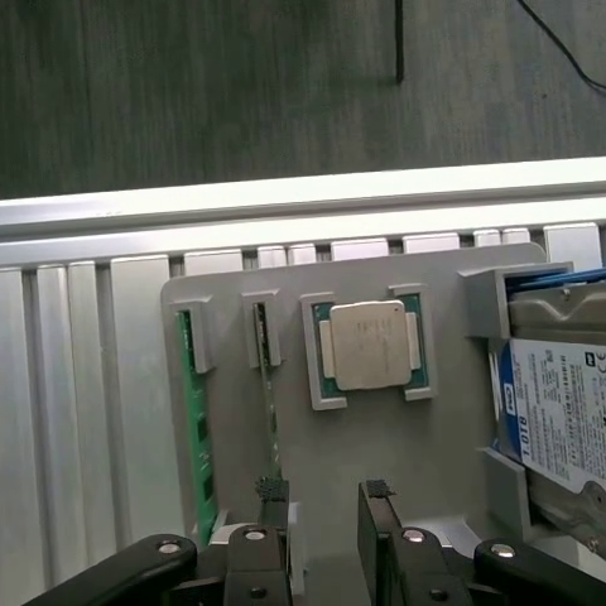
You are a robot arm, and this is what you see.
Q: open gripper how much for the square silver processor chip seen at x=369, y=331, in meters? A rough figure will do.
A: 0.04 meters
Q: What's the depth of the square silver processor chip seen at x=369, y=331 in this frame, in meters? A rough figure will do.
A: 0.25 meters
